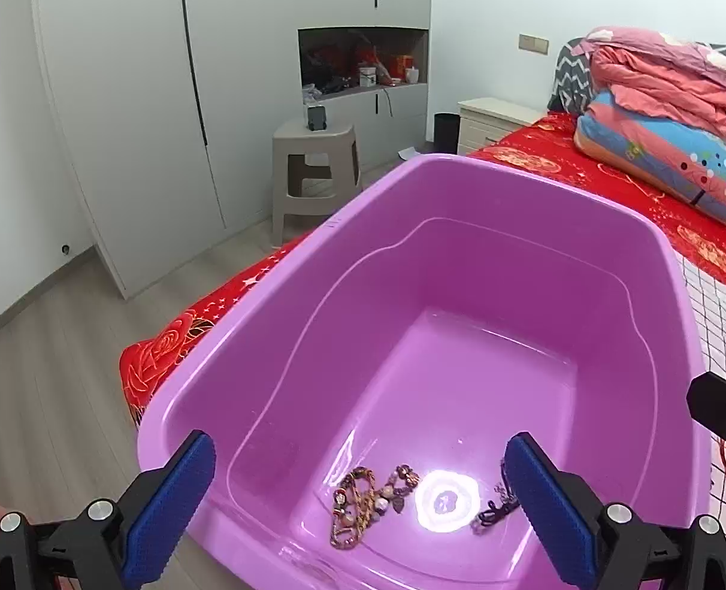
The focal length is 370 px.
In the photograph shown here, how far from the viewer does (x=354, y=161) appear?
1.29 m

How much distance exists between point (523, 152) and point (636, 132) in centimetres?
38.5

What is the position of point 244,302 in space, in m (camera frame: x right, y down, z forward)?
(-0.062, 0.003, 0.185)

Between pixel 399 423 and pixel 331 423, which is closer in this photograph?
pixel 331 423

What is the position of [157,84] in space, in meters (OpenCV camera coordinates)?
(-0.695, -0.745, 0.969)

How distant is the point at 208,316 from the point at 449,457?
1.097 ft

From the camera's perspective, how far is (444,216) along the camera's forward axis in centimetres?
35.9

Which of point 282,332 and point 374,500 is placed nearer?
point 282,332

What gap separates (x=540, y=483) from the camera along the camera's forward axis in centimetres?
8.1

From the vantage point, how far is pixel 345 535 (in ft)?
0.80

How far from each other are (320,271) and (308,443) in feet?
0.43

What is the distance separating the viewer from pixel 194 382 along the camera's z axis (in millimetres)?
149

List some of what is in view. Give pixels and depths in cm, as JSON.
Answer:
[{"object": "purple plastic tub", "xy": [253, 351], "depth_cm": 18.6}, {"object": "stool", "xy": [313, 171], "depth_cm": 144.8}, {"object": "dark corded pendant", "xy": [493, 510], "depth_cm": 24.3}]

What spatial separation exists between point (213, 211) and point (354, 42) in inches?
57.19

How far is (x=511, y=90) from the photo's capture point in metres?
1.76

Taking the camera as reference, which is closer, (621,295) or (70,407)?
(621,295)

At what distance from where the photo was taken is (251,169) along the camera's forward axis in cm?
145.8

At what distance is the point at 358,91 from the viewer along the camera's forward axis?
5.667 ft
